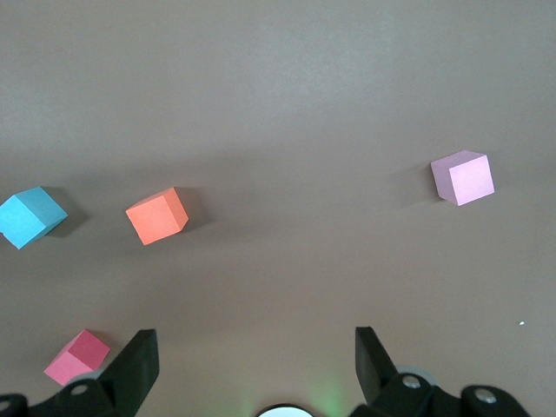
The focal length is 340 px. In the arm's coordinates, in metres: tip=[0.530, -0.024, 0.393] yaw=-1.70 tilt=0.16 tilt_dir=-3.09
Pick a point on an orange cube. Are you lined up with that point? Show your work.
Orange cube: pixel (159, 216)
Going straight down, the gripper lands at: (263, 180)
Offset right in the image: about -0.153 m
Offset up in the image: about -0.040 m
Image right, in the arm's axes = (cos(yaw), sin(yaw)) = (cos(-1.70), sin(-1.70)) = (-0.129, -0.992)
Image up, in the arm's axes = (-sin(yaw), cos(yaw)) = (0.992, -0.129)
Move = offset right * image right + offset up * image up = -0.153 * (-0.129, -0.992) + (-0.040) * (0.992, -0.129) = (-0.020, 0.157) m
Goal = tip + move = (0.530, -0.024) + (-0.020, 0.157) = (0.510, 0.133) m
Distance to move = sqrt((-0.020)^2 + 0.157^2) = 0.158 m
Lined up (within 0.02 m)? 0.158 >= 0.02, so no
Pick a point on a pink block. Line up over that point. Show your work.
Pink block: pixel (462, 174)
Going straight down, the gripper lands at: (263, 180)
Offset right in the image: about 0.294 m
Offset up in the image: about 0.016 m
Image right, in the arm's axes = (cos(yaw), sin(yaw)) = (cos(-1.70), sin(-1.70)) = (-0.129, -0.992)
Image up, in the arm's axes = (-sin(yaw), cos(yaw)) = (0.992, -0.129)
Move = offset right * image right + offset up * image up = 0.294 * (-0.129, -0.992) + 0.016 * (0.992, -0.129) = (-0.022, -0.294) m
Goal = tip + move = (0.530, -0.024) + (-0.022, -0.294) = (0.508, -0.318) m
Distance to move = sqrt((-0.022)^2 + (-0.294)^2) = 0.295 m
Already lined up (within 0.02 m)? 0.295 >= 0.02, so no
